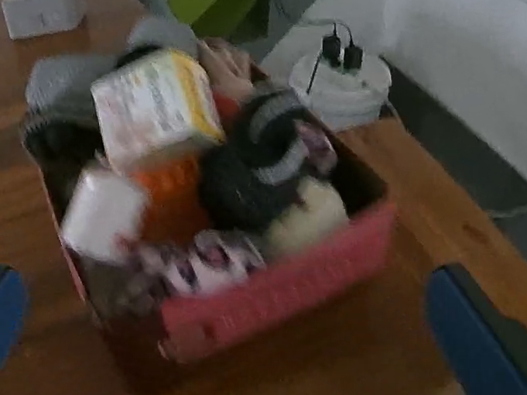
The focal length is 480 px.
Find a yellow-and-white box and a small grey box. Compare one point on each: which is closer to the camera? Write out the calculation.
Yellow-and-white box: at (156, 105), depth ~ 23.0 cm
Small grey box: at (43, 12), depth ~ 62.4 cm
Comparison: 23.0 < 62.4
Closer: yellow-and-white box
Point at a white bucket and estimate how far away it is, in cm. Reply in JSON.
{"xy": [338, 86], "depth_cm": 127.6}
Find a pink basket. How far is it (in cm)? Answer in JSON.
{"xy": [280, 299], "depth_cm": 23.2}
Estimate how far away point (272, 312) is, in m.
0.237
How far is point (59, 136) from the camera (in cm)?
27.0
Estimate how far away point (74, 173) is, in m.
0.290
